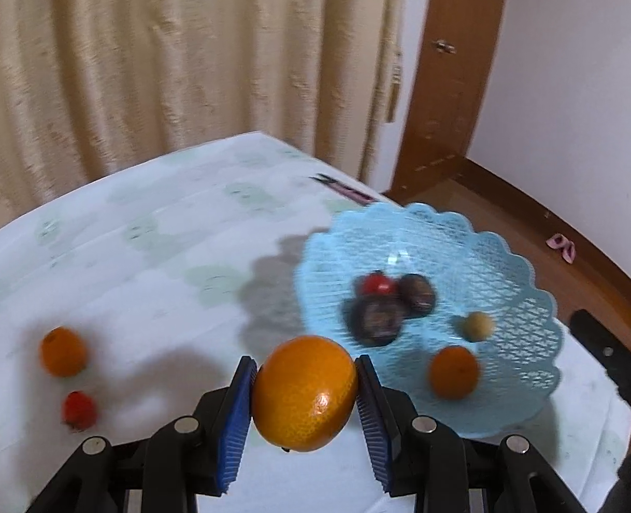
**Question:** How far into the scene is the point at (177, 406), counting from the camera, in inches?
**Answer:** 7.2in

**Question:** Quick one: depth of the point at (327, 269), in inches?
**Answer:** 9.6in

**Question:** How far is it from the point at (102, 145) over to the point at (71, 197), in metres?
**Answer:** 0.188m

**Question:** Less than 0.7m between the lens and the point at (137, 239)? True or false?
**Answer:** true

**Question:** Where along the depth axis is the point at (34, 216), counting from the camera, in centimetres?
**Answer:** 29.7cm

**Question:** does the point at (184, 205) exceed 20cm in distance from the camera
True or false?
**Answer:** true

